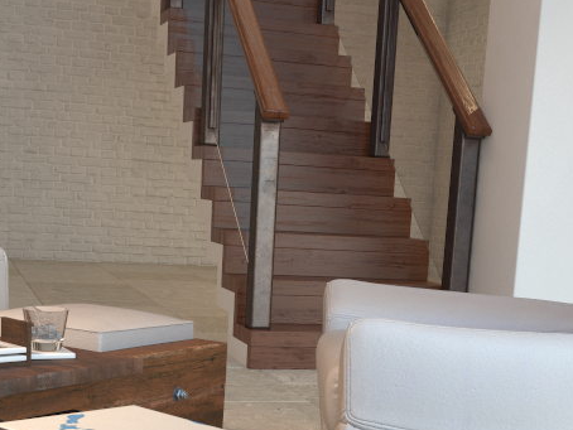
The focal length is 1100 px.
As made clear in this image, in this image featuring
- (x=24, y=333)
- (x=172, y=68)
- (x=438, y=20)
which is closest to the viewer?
(x=24, y=333)

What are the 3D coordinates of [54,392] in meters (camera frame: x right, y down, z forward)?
(-0.48, 0.36, 2.25)

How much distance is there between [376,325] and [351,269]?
10.7ft

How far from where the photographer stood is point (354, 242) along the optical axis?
516 centimetres

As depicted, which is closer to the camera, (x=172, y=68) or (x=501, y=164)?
(x=501, y=164)

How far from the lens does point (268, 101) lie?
14.8 ft

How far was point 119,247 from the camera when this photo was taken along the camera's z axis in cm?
985

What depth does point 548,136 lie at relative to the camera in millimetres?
4475

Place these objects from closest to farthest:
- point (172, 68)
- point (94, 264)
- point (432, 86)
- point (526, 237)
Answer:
point (526, 237) < point (432, 86) < point (172, 68) < point (94, 264)

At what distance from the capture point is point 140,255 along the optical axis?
32.5 ft

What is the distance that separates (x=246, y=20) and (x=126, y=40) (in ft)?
16.5

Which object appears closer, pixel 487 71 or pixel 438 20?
pixel 487 71

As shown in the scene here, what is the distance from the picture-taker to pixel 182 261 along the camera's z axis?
10017 mm

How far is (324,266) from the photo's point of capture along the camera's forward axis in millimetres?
5124

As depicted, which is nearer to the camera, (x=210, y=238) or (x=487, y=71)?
(x=487, y=71)

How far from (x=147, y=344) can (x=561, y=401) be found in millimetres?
1092

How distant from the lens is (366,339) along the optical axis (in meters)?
1.90

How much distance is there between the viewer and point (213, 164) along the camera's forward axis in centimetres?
547

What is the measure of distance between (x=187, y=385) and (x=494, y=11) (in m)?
2.76

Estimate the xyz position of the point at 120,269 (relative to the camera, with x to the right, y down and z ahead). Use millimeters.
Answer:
(-1364, 454, 9154)

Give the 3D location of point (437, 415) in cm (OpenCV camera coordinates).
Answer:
(26, 35, 189)

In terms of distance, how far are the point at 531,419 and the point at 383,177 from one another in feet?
12.7

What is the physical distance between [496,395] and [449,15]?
905 cm
